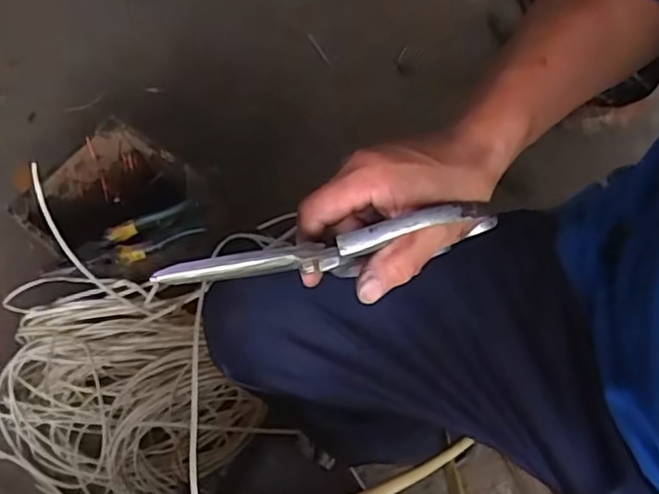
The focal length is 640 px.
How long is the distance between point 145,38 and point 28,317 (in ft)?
2.447

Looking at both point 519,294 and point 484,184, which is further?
point 519,294

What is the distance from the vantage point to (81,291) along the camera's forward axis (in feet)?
2.530

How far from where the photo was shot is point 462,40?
1118 mm

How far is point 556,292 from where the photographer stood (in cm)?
49.4

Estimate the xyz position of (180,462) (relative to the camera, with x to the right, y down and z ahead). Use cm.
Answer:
(-20.0, 28.9, 86.1)

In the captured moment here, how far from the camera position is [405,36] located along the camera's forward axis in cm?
109.4

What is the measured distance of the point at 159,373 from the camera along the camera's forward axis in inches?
32.15

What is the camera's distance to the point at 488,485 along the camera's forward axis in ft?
2.794

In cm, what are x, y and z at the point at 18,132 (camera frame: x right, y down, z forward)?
(-60.4, -22.2, 125.1)

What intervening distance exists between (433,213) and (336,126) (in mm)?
839

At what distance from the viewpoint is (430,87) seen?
3.713 feet

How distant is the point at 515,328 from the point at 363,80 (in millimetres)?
706

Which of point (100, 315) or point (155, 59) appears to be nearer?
point (100, 315)

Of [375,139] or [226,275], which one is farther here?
[375,139]

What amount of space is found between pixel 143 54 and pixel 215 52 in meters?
0.150

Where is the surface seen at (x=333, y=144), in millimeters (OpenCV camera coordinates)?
(8, -191, 1191)

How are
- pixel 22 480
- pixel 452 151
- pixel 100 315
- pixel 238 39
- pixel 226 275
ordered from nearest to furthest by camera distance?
pixel 226 275
pixel 452 151
pixel 100 315
pixel 22 480
pixel 238 39

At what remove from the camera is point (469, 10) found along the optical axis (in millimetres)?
1116

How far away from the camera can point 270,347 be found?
18.77 inches

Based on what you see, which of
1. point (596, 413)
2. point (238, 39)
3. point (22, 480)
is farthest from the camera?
point (238, 39)

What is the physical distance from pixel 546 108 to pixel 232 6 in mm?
1036

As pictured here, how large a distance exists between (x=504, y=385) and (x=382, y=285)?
19.4cm
